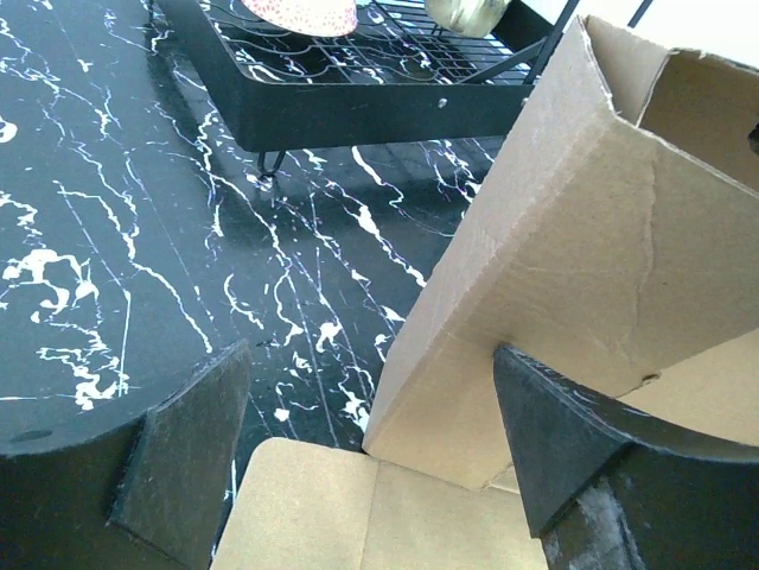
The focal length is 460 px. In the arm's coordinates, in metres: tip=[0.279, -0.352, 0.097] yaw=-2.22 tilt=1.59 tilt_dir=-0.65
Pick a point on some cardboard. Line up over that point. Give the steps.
Cardboard: pixel (601, 254)
Going straight down, the gripper lands at: (320, 452)
Offset right in the picture ≈ 0.041 m
Offset up in the picture ≈ -0.003 m
Picture right, in the arm's axes = (cos(yaw), sin(yaw)) = (cos(-2.22), sin(-2.22)) = (-0.605, -0.797)
Picture up, in the arm's axes = (-sin(yaw), cos(yaw)) = (0.797, -0.605)
Move = offset right × picture right + offset up × picture up = 0.041 × (-0.605, -0.797) + (-0.003) × (0.797, -0.605) = (-0.027, -0.031) m
Target = tip + move = (0.279, -0.352) + (-0.027, -0.031) = (0.252, -0.383) m
Distance to move = √((-0.027)² + (-0.031)²) = 0.041 m
Lined up to begin with (within 0.02 m)? 0.041 ≥ 0.02, so no
